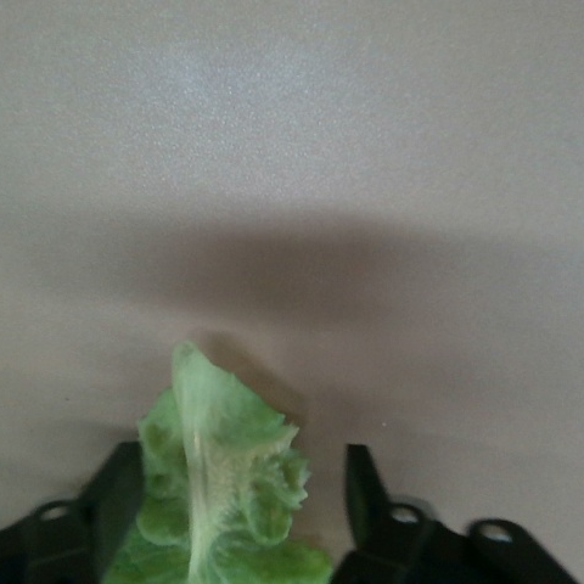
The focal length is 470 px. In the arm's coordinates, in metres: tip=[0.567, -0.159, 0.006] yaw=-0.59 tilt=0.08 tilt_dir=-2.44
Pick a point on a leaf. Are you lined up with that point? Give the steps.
Leaf: at (214, 498)
Going straight down, the gripper lands at: (247, 465)
Gap right in the picture: about -0.009 m
Gap up in the picture: about -0.005 m
Picture right, in the arm's axes = (cos(yaw), sin(yaw)) = (cos(-0.59), sin(-0.59)) = (0.831, -0.556)
Picture up, in the arm's axes = (-sin(yaw), cos(yaw)) = (0.556, 0.831)
Move = gap right * picture right + gap up * picture up = -0.009 * (0.831, -0.556) + (-0.005) * (0.556, 0.831) = (-0.010, 0.001) m
Target = tip + move = (0.567, -0.159) + (-0.010, 0.001) = (0.557, -0.158) m
Distance to move = sqrt((-0.010)^2 + 0.001^2) = 0.010 m
Lined up (within 0.02 m)? 0.010 < 0.02, so yes
